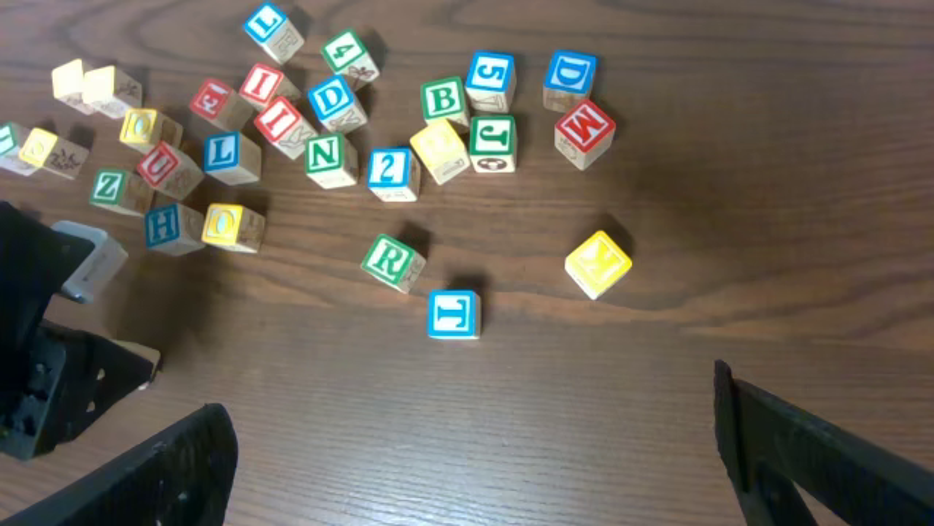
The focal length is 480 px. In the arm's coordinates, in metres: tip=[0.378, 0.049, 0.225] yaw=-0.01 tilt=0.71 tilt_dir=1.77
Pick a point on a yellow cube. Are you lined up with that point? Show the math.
Yellow cube: pixel (599, 263)
Going straight down, the gripper lands at: (525, 403)
Gap right in the picture ≈ 0.050 m
Gap up in the picture ≈ 0.086 m
Picture right, in the arm's axes = (cos(yaw), sin(yaw)) = (cos(-0.01), sin(-0.01)) = (1.000, -0.010)
Picture up, in the arm's axes = (-sin(yaw), cos(yaw)) = (0.010, 1.000)
Move = gap right × picture right + gap up × picture up = 0.050 × (1.000, -0.010) + 0.086 × (0.010, 1.000) = (0.051, 0.085) m
Goal = tip + move = (0.378, 0.049) + (0.051, 0.085) = (0.429, 0.134) m
Distance to move = √(0.051² + 0.085²) = 0.099 m
Lined up (within 0.02 m)? 0.099 ≥ 0.02, so no
